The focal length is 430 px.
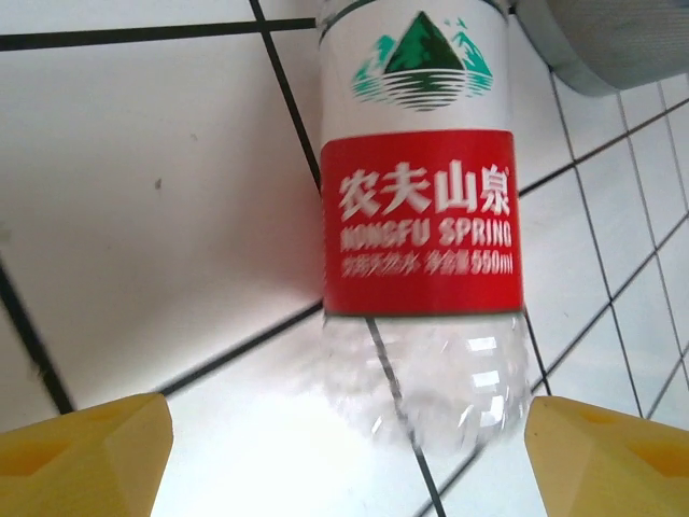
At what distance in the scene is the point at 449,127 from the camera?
0.112 metres

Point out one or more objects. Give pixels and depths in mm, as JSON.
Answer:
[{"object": "green mountain", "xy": [422, 60], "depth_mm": 112}]

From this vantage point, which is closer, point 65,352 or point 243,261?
point 65,352

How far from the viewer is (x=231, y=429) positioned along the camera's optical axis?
0.133 m

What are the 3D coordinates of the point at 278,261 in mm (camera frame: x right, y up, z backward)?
(-22, 0, -147)

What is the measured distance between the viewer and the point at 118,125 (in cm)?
12.1

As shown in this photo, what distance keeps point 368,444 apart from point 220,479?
5.8 centimetres

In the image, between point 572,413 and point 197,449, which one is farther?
point 197,449

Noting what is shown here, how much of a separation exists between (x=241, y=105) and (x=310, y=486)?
13.3 cm

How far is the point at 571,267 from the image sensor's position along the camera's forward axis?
0.871ft

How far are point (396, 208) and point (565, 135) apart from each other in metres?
0.220

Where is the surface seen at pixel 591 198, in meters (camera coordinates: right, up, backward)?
(0.171, 0.043, -0.290)

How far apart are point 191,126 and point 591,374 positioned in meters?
0.274

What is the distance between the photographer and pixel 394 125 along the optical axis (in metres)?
0.113

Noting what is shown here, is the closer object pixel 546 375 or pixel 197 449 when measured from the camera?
pixel 197 449

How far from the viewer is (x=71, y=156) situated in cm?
11.3

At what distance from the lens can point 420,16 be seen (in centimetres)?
11.3

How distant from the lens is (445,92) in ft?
0.369
